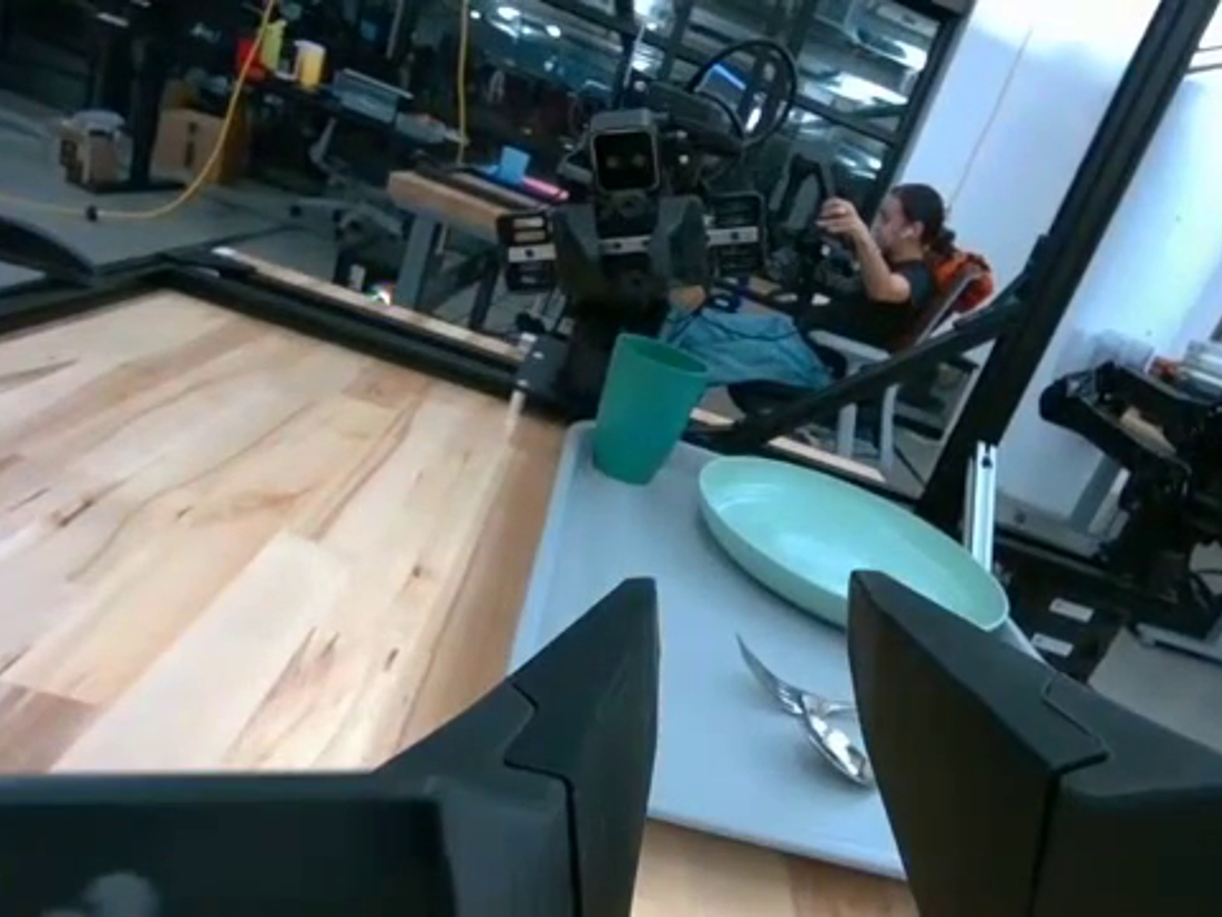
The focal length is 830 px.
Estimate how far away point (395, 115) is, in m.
3.935
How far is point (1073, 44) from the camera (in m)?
4.316
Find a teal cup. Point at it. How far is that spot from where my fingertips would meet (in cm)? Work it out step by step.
Where the fingertips would meet: pixel (752, 611), depth ≈ 11.0 cm
Teal cup: pixel (658, 378), depth ≈ 61.8 cm
Forward = object depth − fingertip depth = 61.8 − 11.0 = 50.8 cm
Right of the fingertips ≈ -2.3 cm
Down from the fingertips ≈ -8.5 cm
Total distance = √(forward² + right² + down²) = √(50.8² + (-2.3)² + (-8.5)²) = 51.6 cm
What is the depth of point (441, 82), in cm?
427.8
